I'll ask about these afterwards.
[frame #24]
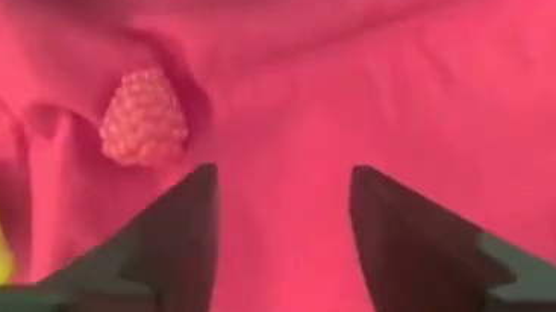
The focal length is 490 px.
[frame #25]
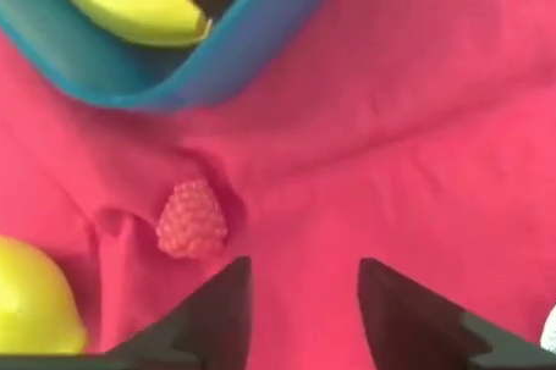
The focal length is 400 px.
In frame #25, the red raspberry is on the left.
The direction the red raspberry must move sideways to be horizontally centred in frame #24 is right.
